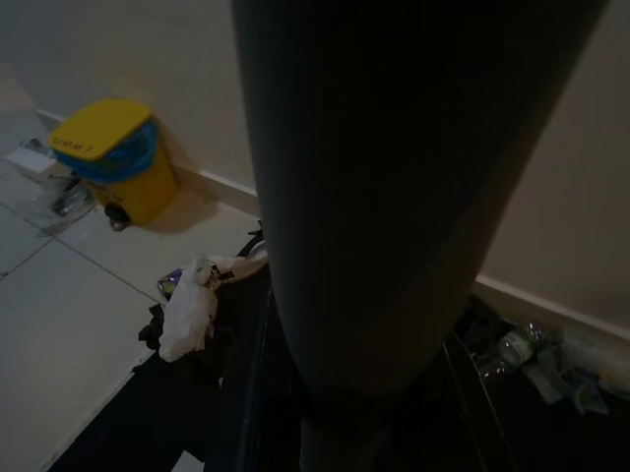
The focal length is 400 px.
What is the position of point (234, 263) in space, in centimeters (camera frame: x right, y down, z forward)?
(-14.9, 4.8, 70.8)

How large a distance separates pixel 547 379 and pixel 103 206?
35.63 inches

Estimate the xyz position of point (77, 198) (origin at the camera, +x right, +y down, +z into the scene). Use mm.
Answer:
(-567, -91, 920)

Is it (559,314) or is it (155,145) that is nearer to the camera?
(559,314)

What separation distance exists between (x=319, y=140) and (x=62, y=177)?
109.1 centimetres

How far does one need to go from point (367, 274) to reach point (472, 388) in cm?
3.1

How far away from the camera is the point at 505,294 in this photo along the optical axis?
1.934 ft

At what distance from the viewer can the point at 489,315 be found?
0.612m

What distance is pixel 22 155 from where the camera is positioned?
98.1 centimetres

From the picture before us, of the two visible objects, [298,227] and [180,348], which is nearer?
[298,227]

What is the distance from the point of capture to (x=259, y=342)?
6.9cm

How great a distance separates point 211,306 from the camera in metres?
0.653

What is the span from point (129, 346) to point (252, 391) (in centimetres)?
71.9

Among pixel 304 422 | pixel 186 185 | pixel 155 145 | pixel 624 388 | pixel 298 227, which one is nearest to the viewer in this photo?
pixel 298 227

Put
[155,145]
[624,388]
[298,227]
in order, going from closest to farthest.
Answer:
[298,227]
[624,388]
[155,145]

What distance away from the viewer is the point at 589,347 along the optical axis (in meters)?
0.539

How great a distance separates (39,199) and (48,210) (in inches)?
1.83

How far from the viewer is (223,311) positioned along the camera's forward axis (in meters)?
0.689

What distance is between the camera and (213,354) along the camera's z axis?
2.031 feet

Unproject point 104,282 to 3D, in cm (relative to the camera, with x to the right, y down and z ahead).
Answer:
(-42.9, 9.3, 78.9)

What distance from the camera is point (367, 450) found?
0.079 metres

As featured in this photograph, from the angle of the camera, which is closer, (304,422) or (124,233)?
(304,422)

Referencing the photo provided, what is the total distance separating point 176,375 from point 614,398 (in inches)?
25.17
